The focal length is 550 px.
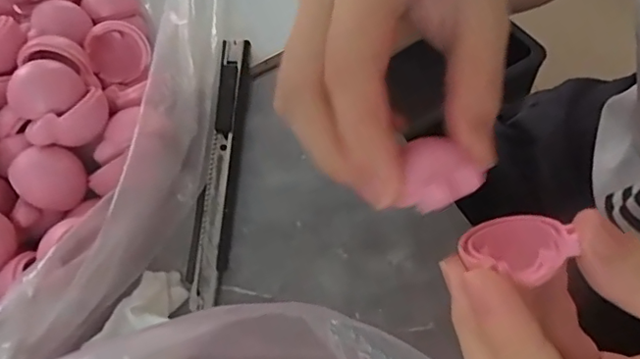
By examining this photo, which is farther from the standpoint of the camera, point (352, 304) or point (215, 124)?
point (215, 124)

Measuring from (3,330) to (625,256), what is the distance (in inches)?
7.16

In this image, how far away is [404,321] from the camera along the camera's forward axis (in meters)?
0.21

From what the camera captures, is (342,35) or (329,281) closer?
(342,35)

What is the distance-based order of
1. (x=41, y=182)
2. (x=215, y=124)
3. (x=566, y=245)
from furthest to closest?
(x=215, y=124), (x=41, y=182), (x=566, y=245)

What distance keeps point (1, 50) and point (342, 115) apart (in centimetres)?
15.9

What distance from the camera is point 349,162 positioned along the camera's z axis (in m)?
0.17

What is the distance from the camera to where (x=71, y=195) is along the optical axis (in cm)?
22.1

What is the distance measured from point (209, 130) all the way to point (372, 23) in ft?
0.34

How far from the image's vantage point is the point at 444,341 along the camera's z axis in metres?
0.21

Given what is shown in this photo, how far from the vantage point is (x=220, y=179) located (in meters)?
0.24

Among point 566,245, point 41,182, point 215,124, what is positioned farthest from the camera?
point 215,124

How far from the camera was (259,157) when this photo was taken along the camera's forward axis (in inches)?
9.86

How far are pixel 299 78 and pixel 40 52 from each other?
0.391ft

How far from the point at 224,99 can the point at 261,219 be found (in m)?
0.06

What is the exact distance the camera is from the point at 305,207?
9.40 inches

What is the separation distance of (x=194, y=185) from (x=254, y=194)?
1.03 inches

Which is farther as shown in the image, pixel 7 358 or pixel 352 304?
pixel 352 304

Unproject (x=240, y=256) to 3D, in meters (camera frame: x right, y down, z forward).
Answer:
(-0.033, 0.032, 0.229)

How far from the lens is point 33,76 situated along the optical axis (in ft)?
0.72

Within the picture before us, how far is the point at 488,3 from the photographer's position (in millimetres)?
189

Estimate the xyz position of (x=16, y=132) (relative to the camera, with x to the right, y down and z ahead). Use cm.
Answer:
(-12.6, -1.9, 22.7)

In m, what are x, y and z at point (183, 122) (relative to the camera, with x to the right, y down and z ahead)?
(-0.060, -0.025, 0.239)
